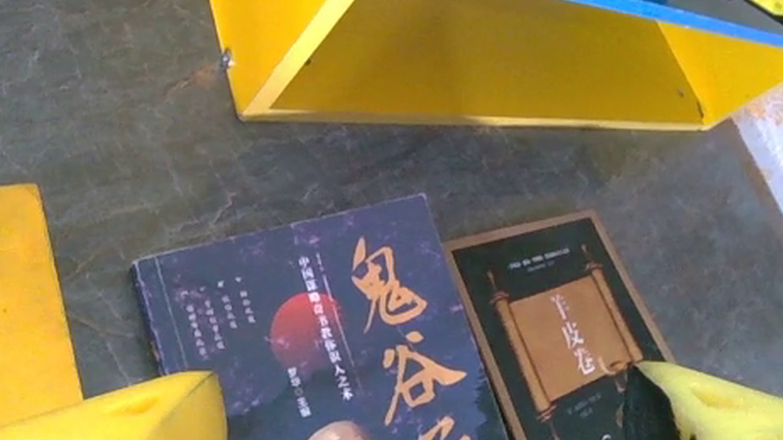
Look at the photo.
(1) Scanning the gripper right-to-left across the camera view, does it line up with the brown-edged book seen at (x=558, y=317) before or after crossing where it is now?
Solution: before
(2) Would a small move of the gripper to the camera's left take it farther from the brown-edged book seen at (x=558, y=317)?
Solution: yes
